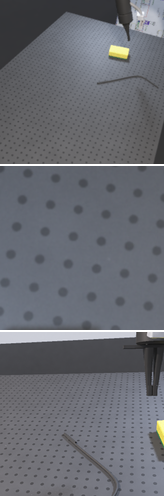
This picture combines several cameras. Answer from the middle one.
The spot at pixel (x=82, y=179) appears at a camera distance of 279 mm.
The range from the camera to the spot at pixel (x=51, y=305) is 258 mm.
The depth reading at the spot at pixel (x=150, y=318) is 250 mm.
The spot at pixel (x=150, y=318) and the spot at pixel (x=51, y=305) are 77 mm apart.
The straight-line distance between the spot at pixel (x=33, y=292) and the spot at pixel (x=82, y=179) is 98 mm.
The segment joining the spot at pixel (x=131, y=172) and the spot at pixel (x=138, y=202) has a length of 26 mm.
